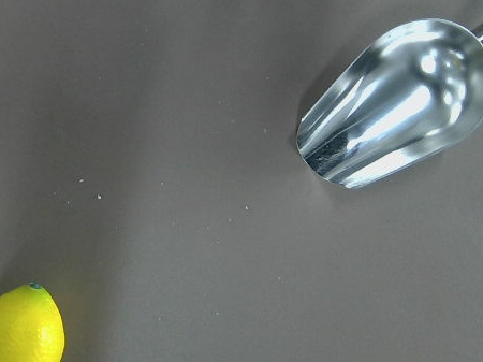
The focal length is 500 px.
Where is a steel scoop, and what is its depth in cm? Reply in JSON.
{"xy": [401, 116], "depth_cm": 37.9}
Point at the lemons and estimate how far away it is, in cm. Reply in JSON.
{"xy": [14, 338], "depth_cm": 34.3}
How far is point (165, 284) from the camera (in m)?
0.394
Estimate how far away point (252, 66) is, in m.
0.400
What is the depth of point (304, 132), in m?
0.391
